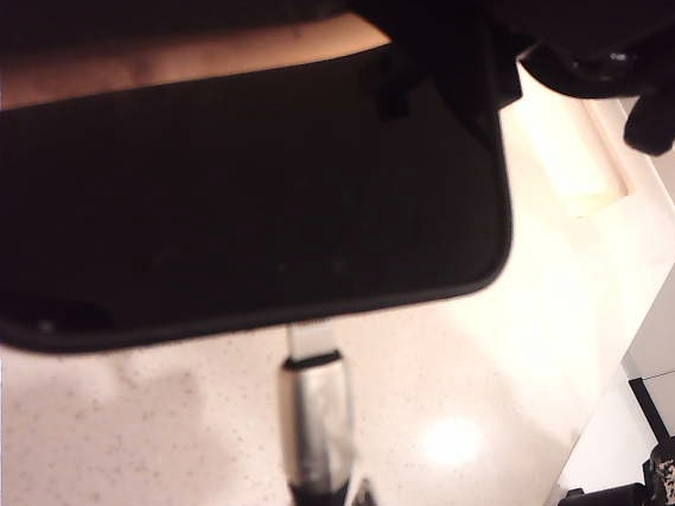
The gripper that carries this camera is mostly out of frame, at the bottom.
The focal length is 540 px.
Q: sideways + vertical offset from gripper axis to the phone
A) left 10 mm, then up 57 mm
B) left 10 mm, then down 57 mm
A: A
